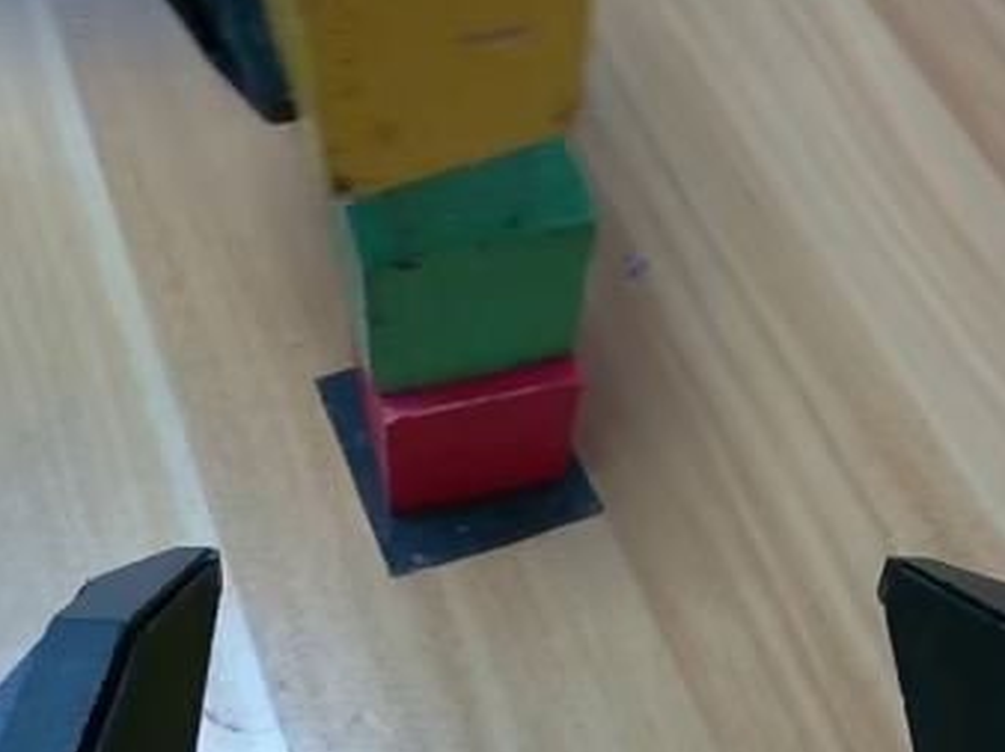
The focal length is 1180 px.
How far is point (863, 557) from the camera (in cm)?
25.5
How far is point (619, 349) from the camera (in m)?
0.281
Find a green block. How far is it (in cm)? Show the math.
Position in the image: (465, 263)
Endpoints: (352, 303), (593, 238)
Apparent span = √((593 - 352)² + (303 - 238)²) = 250 px
True span ≈ 4.3 cm
Depth = focal length × true span / apparent span = 1180 × 4.3 / 250 = 20.3 cm
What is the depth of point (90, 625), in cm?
10.1
